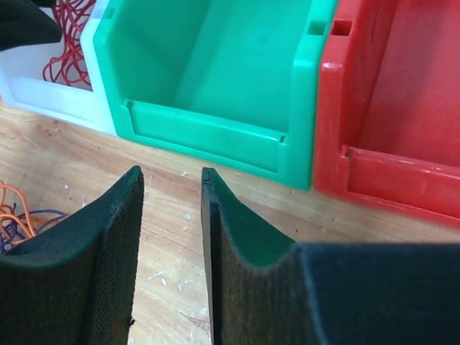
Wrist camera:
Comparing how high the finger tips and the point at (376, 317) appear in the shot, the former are higher.
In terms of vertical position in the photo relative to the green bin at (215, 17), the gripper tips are further down.
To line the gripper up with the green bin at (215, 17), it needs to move 2.4 centimetres to the right.
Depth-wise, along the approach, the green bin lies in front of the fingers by 15.6 centimetres.
